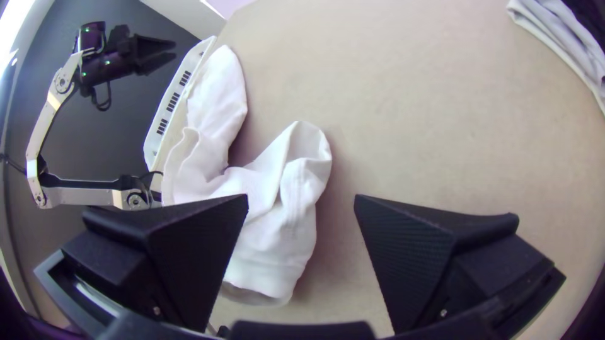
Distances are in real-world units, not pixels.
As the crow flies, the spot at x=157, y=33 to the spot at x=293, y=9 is 137.6 centimeters.
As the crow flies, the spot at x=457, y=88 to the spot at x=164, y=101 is 114.4 centimeters.
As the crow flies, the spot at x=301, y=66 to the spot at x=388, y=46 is 13.3 centimeters.
